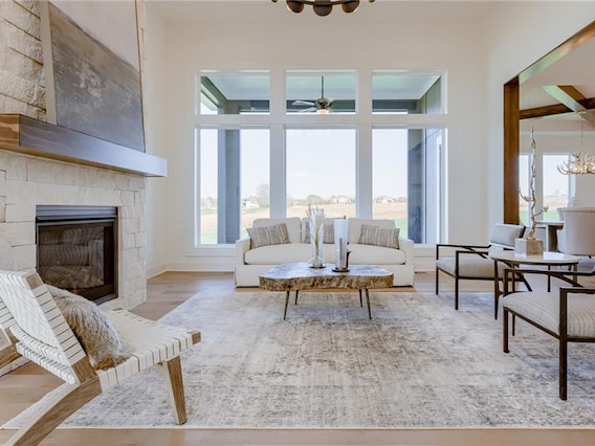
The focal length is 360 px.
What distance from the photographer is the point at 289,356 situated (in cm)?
241

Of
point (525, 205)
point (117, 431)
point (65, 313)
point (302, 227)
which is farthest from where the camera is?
point (525, 205)

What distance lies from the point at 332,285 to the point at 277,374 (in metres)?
1.13

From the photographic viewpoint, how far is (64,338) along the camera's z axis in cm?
126

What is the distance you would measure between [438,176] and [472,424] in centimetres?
503

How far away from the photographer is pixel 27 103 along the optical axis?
2425 mm

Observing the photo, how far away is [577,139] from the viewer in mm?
9467

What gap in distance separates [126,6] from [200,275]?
3.52 meters

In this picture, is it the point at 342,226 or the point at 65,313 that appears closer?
the point at 65,313

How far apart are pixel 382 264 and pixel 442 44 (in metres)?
3.87

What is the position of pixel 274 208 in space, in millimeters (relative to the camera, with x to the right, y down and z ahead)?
(-368, -234, 5955)

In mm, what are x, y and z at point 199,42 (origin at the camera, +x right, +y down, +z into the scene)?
(-1591, -2946, 5901)

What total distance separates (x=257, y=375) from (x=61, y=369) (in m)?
1.05

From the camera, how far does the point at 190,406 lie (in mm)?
1804

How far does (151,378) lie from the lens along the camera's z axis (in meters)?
2.11

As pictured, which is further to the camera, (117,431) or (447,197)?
(447,197)

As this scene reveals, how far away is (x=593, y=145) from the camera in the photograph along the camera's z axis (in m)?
9.43

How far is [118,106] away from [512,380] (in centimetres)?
366

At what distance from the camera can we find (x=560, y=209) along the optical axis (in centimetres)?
607

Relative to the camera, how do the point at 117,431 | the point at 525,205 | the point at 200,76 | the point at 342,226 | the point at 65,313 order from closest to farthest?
the point at 65,313
the point at 117,431
the point at 342,226
the point at 200,76
the point at 525,205

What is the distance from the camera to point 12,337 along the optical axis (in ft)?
5.59

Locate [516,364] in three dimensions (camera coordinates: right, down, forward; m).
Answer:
(1.37, 0.89, 2.19)
